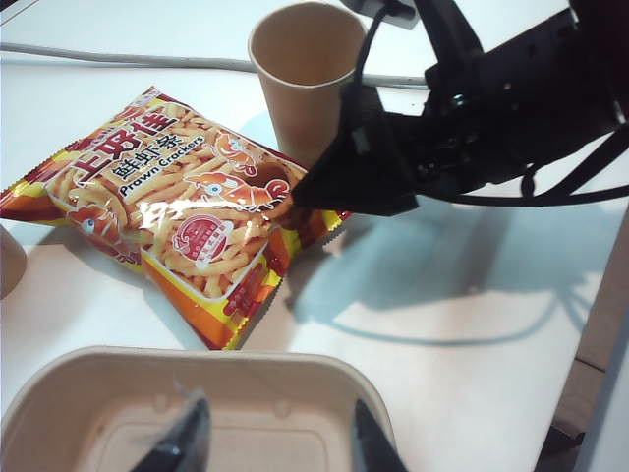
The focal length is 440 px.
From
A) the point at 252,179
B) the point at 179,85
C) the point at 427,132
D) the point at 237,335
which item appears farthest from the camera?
the point at 179,85

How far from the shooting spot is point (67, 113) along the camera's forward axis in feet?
1.209

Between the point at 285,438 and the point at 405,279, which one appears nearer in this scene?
the point at 285,438

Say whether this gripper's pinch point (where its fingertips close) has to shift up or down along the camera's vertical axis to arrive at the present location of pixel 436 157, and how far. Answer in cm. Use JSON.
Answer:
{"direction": "up", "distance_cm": 7.6}

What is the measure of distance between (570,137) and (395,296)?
146mm

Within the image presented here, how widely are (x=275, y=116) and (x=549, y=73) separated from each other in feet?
0.558

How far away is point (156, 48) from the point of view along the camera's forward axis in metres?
0.407

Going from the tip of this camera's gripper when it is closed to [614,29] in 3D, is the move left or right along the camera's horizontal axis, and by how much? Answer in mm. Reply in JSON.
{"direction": "right", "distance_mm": 103}

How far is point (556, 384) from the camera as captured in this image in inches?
10.70

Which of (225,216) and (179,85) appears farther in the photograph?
(179,85)

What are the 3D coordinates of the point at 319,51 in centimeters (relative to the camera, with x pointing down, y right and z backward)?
(-12.5, -0.2, -30.2)

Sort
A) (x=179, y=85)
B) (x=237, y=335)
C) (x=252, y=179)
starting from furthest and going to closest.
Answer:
(x=179, y=85), (x=252, y=179), (x=237, y=335)

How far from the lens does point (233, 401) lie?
260 mm

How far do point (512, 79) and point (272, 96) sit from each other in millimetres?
143

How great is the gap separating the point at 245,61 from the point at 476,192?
0.227 metres

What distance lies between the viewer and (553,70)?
179 millimetres

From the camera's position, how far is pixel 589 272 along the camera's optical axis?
1.007 feet

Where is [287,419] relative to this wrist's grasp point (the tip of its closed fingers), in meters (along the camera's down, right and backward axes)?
(0.067, -0.011, -0.164)

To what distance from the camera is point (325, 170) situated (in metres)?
0.226

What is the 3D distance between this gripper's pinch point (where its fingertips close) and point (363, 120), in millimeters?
135

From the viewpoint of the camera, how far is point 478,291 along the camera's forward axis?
30.0cm

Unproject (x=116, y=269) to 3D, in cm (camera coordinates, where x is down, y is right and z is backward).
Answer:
(2.2, -14.0, -30.3)

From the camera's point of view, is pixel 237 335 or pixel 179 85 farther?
pixel 179 85

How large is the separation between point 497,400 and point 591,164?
0.146m

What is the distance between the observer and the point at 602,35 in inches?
5.95

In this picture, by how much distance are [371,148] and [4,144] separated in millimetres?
316

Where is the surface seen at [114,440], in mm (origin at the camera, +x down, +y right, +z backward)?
(115, -118, -255)
